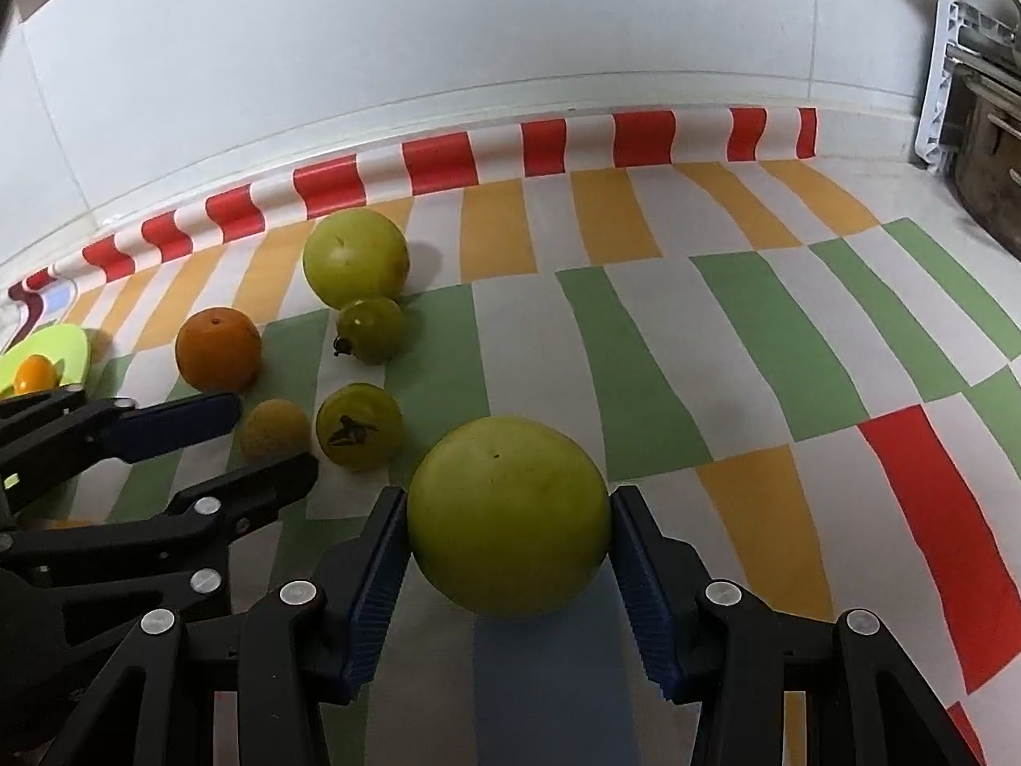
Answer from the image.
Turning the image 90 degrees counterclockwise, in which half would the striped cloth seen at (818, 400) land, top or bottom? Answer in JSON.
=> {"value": "top"}
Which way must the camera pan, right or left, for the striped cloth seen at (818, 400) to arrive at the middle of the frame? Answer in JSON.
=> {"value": "right"}
